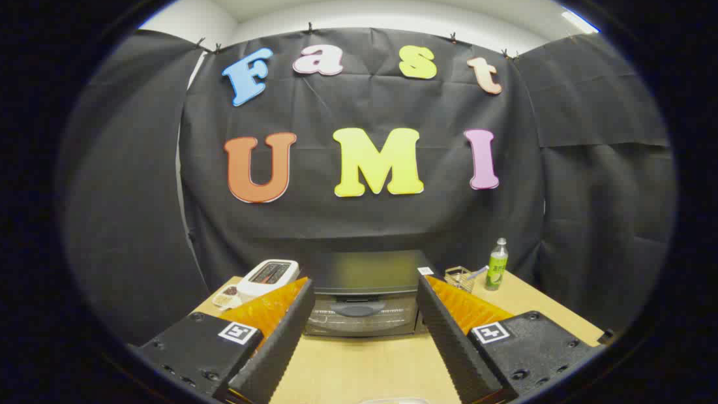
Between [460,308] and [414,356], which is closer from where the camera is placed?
[460,308]

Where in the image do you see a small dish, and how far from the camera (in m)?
(226, 300), 0.495 m

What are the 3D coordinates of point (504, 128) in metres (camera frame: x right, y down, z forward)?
(0.668, -0.393, 0.766)

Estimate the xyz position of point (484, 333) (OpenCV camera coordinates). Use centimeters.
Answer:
(5.0, 6.1, 5.9)

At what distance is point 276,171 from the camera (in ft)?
2.46

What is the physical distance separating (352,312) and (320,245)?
0.43 metres

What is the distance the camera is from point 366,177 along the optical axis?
773 mm

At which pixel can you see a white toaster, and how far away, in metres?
[268,276], 0.470 metres

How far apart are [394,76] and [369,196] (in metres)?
0.63

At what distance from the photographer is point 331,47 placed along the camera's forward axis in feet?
2.49

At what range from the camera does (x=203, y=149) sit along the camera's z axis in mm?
713

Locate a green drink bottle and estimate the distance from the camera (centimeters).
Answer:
[497,264], 51.3 centimeters

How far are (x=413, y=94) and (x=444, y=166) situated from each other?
0.39m

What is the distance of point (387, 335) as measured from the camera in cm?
38.3

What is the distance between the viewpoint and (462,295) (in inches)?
4.13

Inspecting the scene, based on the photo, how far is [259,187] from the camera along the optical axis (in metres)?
0.74

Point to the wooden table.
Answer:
(368, 369)

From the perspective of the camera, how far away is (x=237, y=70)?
72.6 cm

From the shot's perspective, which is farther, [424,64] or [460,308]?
[424,64]

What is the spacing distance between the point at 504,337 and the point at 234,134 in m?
0.98

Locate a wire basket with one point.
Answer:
(460, 277)

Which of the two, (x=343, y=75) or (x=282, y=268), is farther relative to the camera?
(x=343, y=75)

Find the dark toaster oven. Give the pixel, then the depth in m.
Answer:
[362,290], 0.364 m
